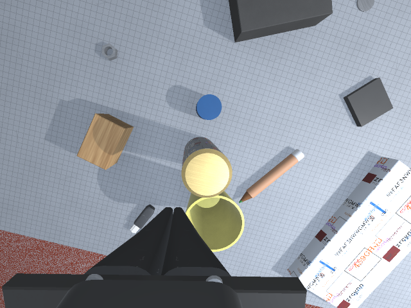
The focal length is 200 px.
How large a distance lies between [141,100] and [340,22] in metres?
0.33

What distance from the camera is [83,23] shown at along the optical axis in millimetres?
290

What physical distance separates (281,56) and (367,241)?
337mm

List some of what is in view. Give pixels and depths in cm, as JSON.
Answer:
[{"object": "cylinder", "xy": [209, 107], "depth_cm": 29.3}, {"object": "plug", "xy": [142, 218], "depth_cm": 33.7}, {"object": "nut", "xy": [105, 50], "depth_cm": 29.4}, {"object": "tile", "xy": [368, 102], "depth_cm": 34.2}, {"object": "cup", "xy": [216, 220], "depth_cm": 31.7}, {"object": "marker", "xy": [273, 175], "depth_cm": 34.1}]

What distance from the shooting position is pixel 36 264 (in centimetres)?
115.1

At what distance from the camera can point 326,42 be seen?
32.8 cm

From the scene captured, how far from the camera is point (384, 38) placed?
1.102 ft

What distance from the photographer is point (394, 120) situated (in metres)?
0.36

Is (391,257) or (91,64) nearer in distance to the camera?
(91,64)

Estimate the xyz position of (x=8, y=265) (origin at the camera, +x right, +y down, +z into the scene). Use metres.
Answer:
(-1.196, 0.671, 1.135)

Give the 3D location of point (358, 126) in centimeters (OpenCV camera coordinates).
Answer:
(24.5, -4.5, 35.3)

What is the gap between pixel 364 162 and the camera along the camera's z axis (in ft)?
1.21

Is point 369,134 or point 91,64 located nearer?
point 91,64

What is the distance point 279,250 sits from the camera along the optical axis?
15.21 inches

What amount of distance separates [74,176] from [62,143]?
2.30 inches

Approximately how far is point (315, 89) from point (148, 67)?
265 millimetres

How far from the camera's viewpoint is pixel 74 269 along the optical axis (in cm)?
117.8
